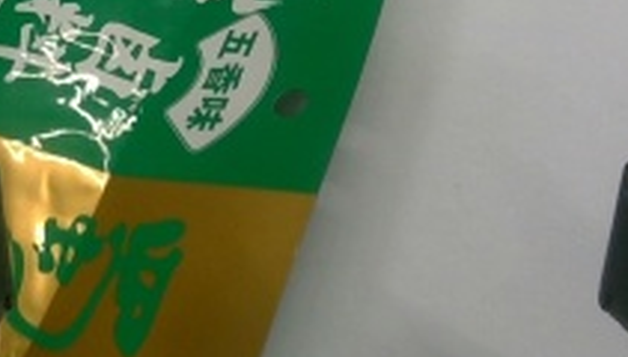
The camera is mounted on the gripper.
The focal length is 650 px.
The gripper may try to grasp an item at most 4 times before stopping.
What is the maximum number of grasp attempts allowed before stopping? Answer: 4 attempts
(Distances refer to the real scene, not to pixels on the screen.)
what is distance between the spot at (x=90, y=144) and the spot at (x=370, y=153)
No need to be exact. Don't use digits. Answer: seven centimetres
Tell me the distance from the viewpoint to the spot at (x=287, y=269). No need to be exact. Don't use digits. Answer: thirteen centimetres
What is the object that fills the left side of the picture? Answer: A food packet or pouch
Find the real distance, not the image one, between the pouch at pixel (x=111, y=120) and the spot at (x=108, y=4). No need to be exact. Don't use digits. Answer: four centimetres
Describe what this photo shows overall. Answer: A shiny green and gold package with Chinese characters printed on it lies on a plain whitish surface. Dark gripper parts show at the left and right edges of the view. The right half of the picture is mostly empty.
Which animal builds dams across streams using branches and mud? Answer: The beaver
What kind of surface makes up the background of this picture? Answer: A plain whitish-grey surface
